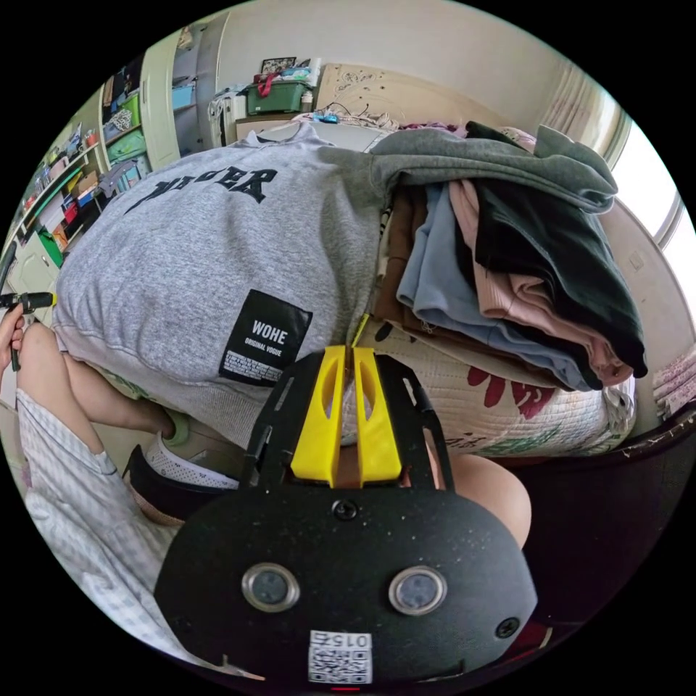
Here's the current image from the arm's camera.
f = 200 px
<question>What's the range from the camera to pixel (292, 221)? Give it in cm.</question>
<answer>21.7 centimeters.</answer>
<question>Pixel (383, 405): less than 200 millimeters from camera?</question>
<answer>Yes.</answer>
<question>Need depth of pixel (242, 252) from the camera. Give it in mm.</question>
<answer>180 millimeters.</answer>
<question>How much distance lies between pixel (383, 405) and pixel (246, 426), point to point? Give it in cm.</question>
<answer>18.9 centimeters.</answer>
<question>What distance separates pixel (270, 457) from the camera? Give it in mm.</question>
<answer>62 millimeters.</answer>
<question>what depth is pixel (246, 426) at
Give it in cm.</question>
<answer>20.4 centimeters.</answer>
